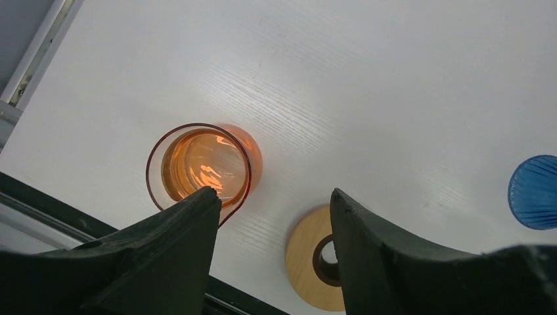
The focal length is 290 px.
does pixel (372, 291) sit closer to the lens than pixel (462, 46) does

yes

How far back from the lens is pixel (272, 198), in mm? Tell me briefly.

332 millimeters.

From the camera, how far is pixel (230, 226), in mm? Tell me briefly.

Depth: 330 millimeters.

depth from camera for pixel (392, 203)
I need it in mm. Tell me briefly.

344 millimeters or so.

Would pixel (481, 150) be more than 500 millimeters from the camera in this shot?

no

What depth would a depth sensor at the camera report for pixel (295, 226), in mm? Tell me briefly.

Somewhere near 314 millimeters.

